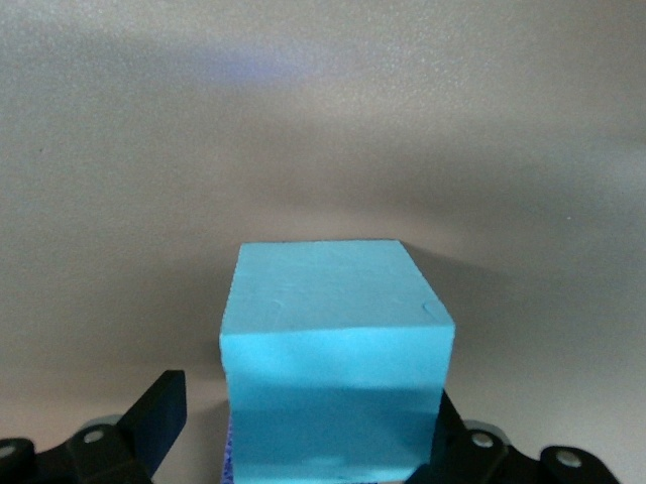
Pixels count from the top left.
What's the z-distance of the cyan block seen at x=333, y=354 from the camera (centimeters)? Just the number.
10.4

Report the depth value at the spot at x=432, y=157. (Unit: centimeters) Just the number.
14.0

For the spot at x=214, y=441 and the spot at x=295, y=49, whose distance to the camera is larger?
spot at x=214, y=441

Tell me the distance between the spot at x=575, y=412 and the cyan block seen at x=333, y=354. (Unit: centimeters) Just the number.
16.9

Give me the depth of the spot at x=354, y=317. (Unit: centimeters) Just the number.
10.6

